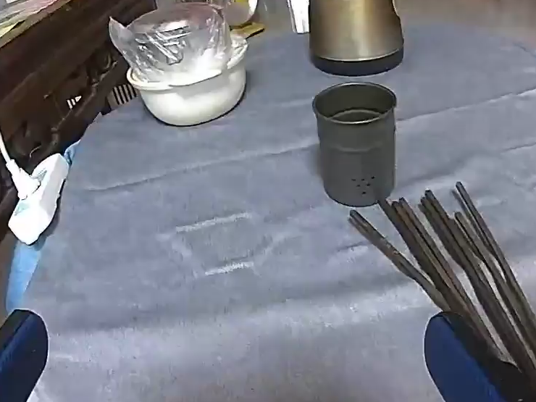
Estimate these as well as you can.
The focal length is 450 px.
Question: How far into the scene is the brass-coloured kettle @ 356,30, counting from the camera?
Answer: 62 cm.

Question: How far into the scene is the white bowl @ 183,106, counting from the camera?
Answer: 61 cm.

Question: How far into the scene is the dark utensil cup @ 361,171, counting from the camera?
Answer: 40 cm.

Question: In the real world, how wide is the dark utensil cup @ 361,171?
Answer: I'd put it at 7 cm.

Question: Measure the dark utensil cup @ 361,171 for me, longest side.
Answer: Estimated 12 cm.

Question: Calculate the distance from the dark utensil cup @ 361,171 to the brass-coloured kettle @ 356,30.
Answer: My estimate is 31 cm.

